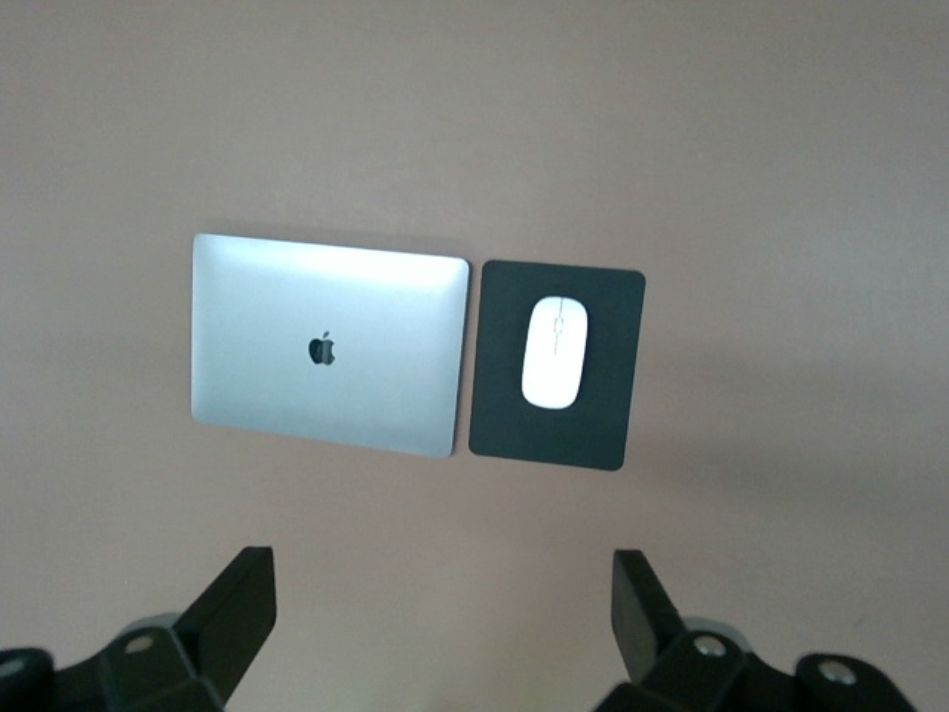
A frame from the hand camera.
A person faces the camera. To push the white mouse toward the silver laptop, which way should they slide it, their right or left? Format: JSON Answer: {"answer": "right"}
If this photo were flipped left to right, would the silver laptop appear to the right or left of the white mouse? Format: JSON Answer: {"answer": "right"}
